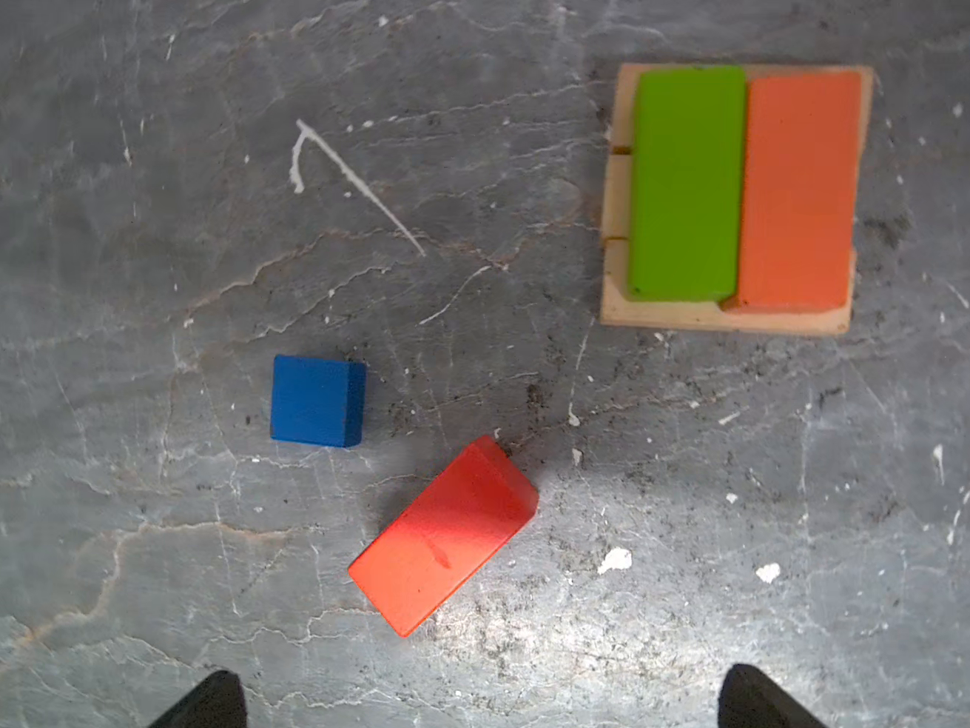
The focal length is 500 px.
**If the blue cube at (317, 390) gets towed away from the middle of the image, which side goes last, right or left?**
right

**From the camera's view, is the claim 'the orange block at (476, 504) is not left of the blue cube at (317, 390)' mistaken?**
no

